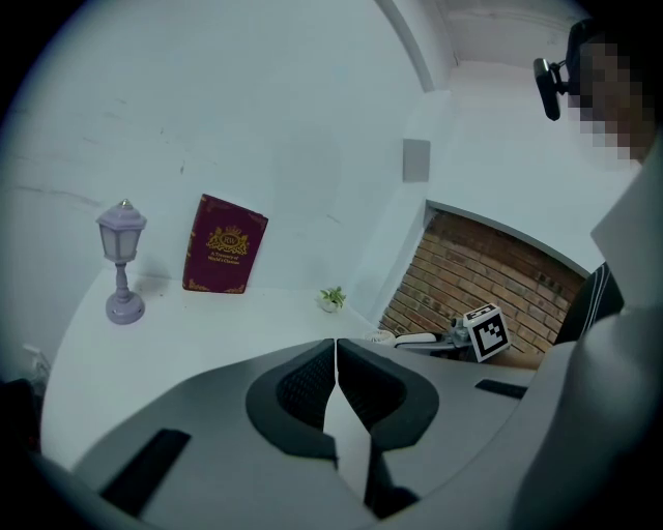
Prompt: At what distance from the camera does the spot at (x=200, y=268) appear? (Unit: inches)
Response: 11.5 in.

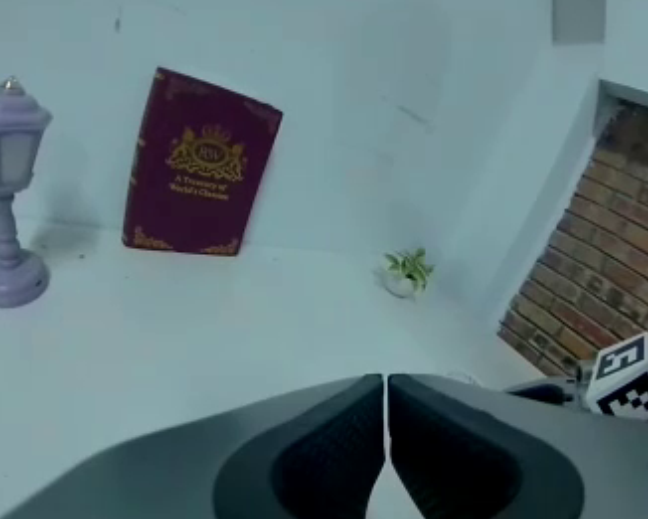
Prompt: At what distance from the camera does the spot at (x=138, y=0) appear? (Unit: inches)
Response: 9.8 in.

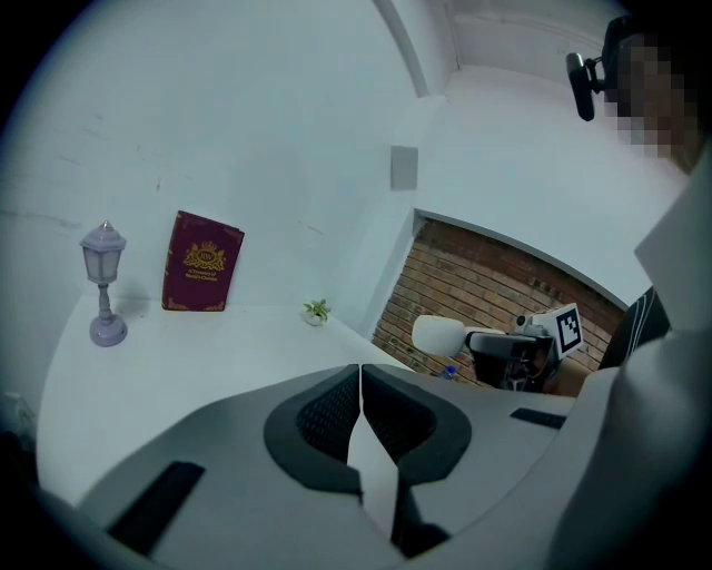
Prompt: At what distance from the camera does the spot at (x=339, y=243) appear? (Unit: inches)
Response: 28.2 in.

